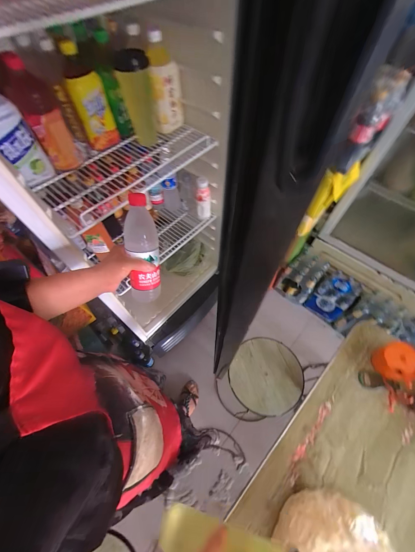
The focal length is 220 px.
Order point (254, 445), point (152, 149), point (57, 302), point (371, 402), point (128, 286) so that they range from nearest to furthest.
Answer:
point (57, 302)
point (371, 402)
point (152, 149)
point (128, 286)
point (254, 445)

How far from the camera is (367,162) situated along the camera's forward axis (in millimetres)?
996

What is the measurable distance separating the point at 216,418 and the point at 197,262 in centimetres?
85.8

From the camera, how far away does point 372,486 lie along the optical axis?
1.534ft

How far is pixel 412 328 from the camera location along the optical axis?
3.938 ft

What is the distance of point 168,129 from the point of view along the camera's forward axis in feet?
2.367

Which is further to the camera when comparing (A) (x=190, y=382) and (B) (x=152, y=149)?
(A) (x=190, y=382)

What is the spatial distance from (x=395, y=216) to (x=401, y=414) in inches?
47.47

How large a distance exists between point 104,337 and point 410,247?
1818 millimetres

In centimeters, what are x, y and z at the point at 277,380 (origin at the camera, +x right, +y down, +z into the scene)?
(26.7, 40.4, 84.2)

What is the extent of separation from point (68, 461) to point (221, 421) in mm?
1197

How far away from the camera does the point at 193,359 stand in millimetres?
1315

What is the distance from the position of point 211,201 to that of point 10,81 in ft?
2.122

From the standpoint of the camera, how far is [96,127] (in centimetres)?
62.3

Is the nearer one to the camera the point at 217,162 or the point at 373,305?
the point at 217,162

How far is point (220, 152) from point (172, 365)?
111.8 cm

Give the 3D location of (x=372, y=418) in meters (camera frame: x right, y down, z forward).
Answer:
(0.396, 0.344, 0.531)

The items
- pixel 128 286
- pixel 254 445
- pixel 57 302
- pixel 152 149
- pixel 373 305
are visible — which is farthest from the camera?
pixel 373 305

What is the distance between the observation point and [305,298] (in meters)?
1.454

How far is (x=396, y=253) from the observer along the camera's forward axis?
1.475 meters

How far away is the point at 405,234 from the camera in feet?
4.524

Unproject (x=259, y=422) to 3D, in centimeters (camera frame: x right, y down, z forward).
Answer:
(27.2, 78.0, 115.1)

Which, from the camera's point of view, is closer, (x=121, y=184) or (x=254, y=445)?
(x=121, y=184)
